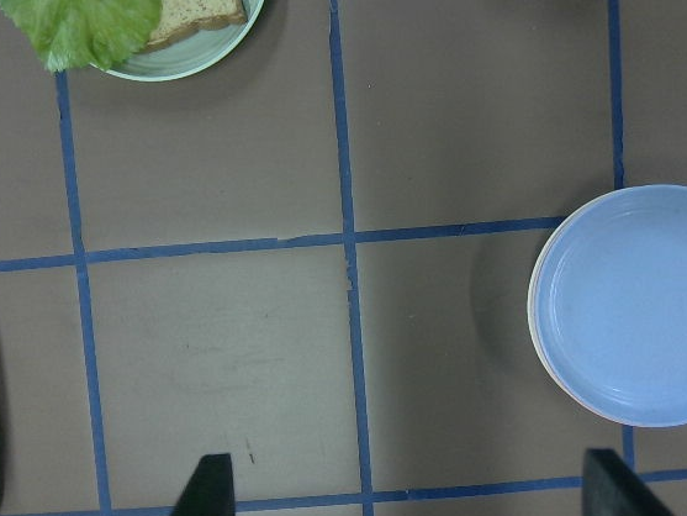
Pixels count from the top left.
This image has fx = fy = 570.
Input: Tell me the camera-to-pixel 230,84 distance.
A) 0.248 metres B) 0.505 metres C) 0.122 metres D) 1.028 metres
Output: B) 0.505 metres
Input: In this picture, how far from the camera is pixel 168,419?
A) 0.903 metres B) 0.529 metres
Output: B) 0.529 metres
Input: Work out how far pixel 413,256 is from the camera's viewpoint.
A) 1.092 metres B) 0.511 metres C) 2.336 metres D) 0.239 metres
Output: B) 0.511 metres
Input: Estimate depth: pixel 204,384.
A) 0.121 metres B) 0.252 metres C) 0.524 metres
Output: C) 0.524 metres
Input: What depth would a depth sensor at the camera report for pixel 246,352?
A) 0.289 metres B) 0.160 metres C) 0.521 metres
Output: C) 0.521 metres
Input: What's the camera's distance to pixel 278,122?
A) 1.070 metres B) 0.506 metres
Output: B) 0.506 metres
